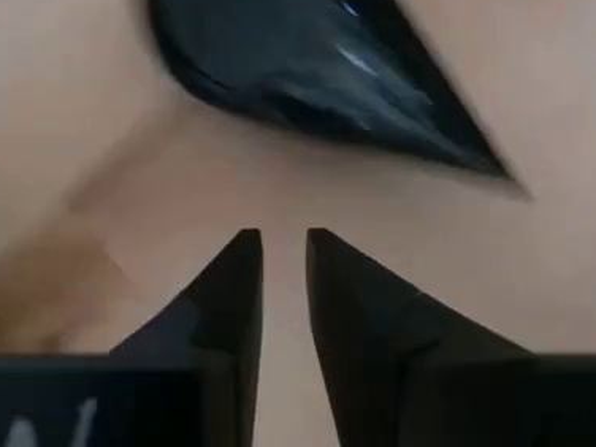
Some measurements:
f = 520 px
Question: How far should I advance the hand so its fingertips are level with the black teardrop plate at x=287, y=37? (Unit: centimeters)
Answer: Roughly 2.2 cm.

